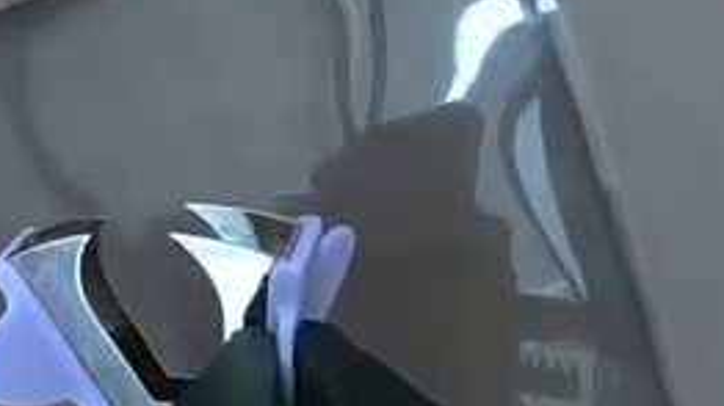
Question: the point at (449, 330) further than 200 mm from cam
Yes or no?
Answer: No

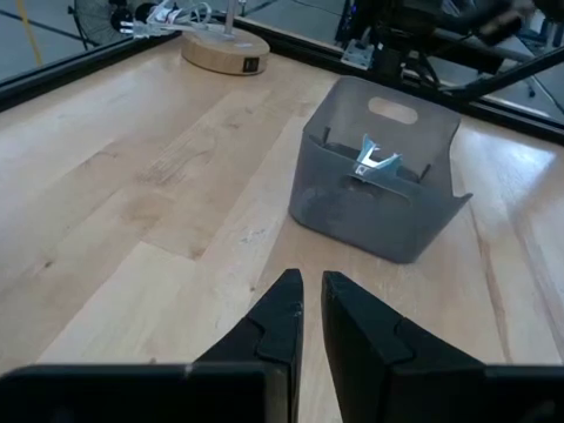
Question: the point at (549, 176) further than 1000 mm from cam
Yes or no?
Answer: No

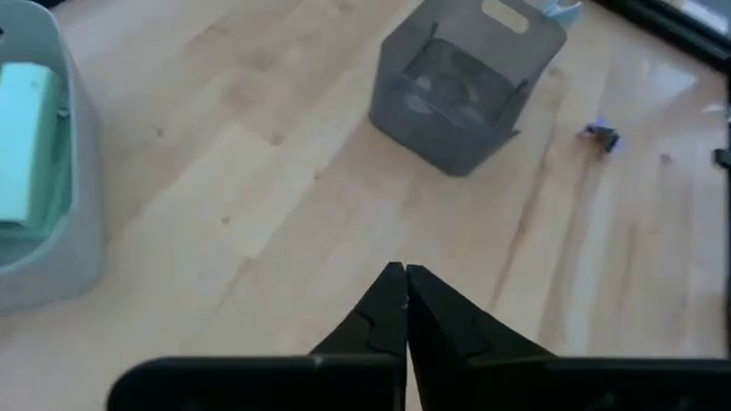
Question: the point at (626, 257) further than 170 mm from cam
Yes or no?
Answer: Yes

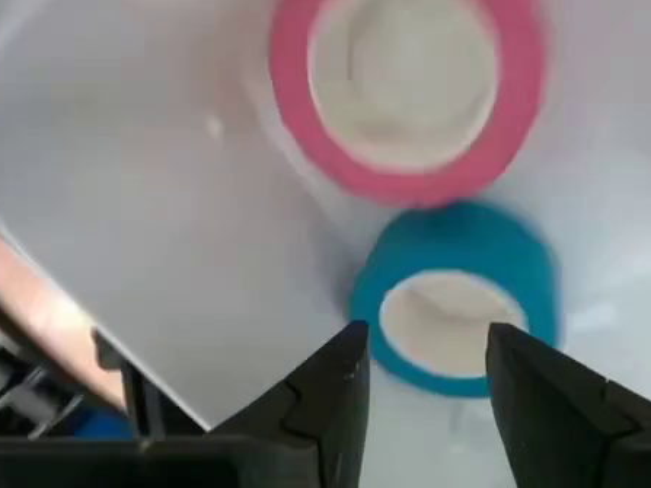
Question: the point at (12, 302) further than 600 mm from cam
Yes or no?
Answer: No

